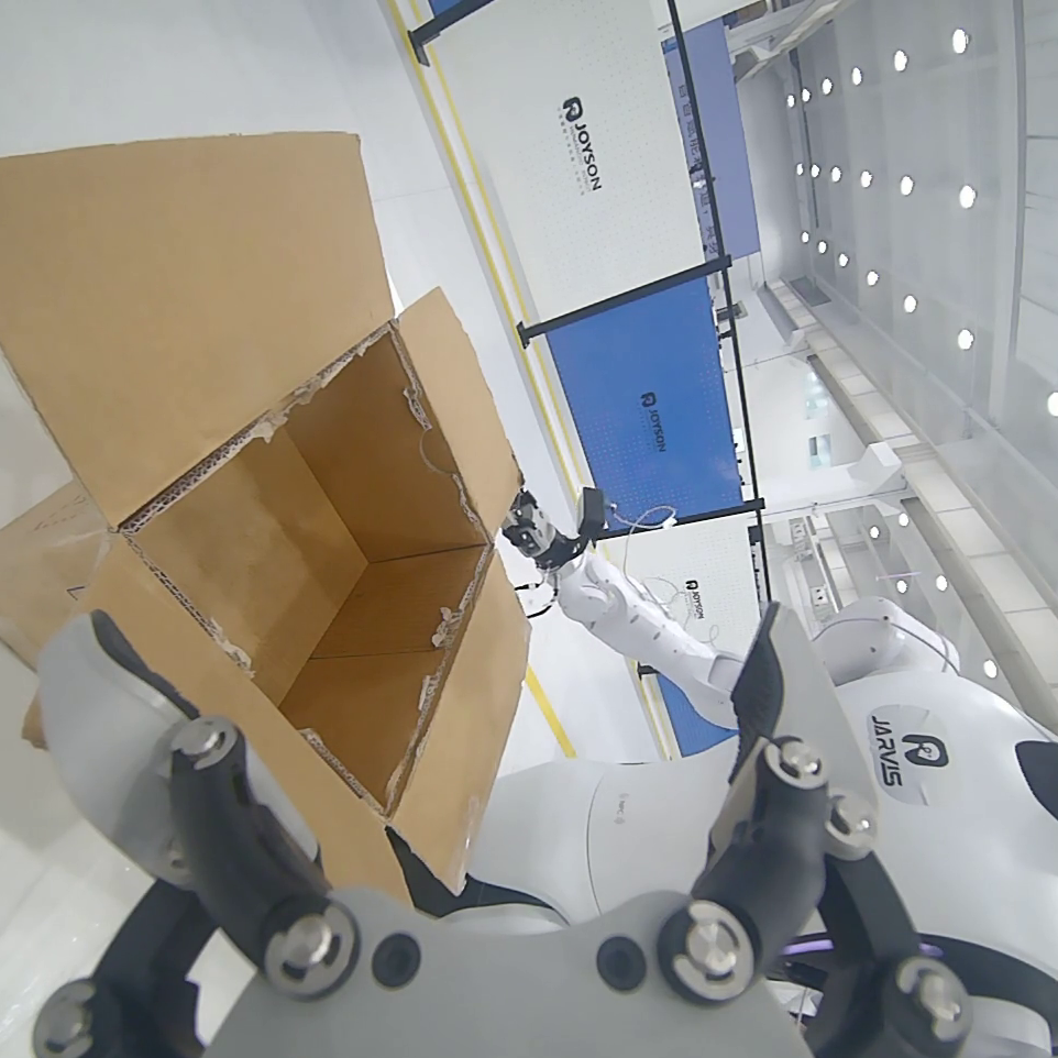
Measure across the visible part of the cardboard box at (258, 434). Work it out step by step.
Physical size ≈ 41.6 cm
Endpoints: (143, 143), (432, 870)
Size in the image = sqrt((432 - 143)^2 + (870 - 143)^2) = 782 px
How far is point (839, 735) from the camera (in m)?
0.091
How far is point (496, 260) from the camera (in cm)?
282.1
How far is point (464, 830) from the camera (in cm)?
41.6
